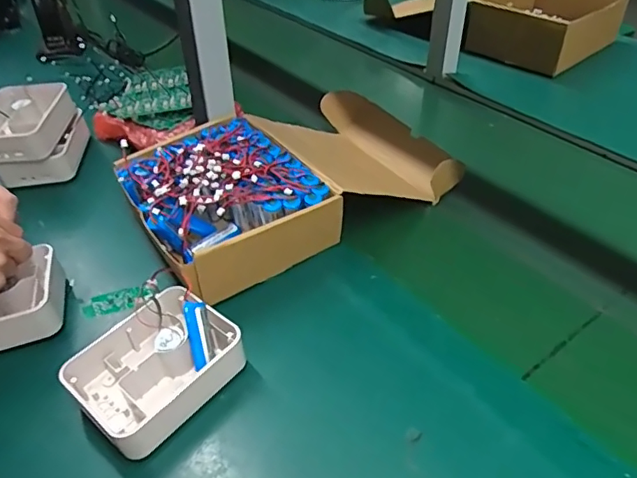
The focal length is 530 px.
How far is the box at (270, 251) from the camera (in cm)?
65.2
